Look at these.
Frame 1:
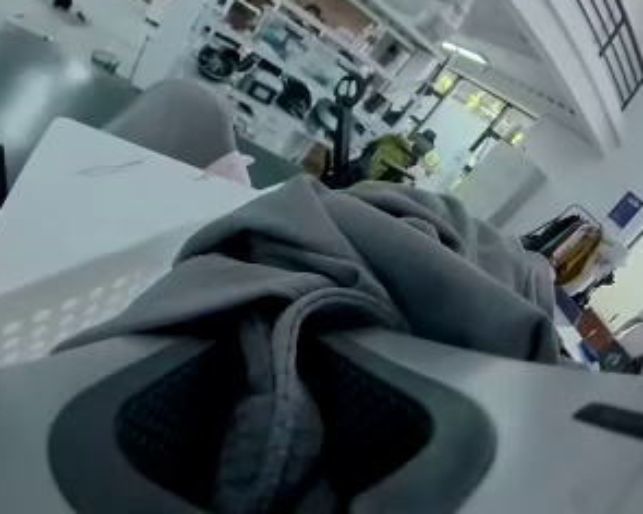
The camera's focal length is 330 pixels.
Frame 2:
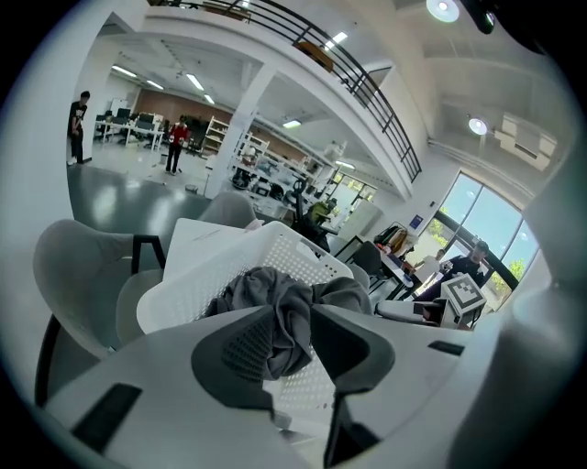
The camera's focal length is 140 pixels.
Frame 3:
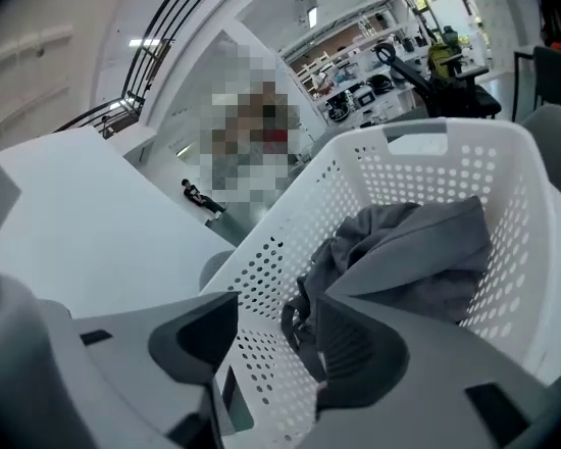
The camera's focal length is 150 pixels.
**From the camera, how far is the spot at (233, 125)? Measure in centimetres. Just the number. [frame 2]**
166.6

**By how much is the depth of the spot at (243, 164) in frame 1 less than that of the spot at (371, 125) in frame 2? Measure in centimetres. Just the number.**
120.9

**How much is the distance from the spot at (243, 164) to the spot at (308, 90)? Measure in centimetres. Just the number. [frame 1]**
211.9

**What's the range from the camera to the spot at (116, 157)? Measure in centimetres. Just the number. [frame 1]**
48.3

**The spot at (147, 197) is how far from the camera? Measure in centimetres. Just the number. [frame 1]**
47.9

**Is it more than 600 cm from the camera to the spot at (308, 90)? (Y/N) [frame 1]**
N

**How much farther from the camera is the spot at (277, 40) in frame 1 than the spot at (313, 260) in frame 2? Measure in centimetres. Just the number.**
170.4

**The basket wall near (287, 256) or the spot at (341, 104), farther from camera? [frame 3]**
spot at (341, 104)

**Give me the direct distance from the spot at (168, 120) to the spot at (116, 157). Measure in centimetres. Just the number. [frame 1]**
35.9

